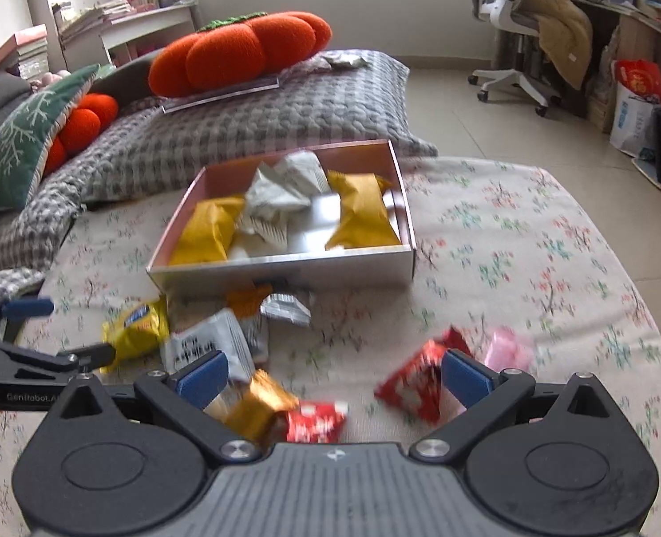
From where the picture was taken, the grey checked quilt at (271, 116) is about seventeen inches away.
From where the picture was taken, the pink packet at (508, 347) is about eight inches away.
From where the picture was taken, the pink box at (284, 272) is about eleven inches away.
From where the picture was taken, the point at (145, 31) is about forty-four inches away.
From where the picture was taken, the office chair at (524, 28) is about thirty-nine inches away.
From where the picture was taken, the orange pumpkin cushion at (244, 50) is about seventeen inches away.
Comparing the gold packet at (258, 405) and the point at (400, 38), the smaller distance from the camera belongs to the gold packet at (258, 405).
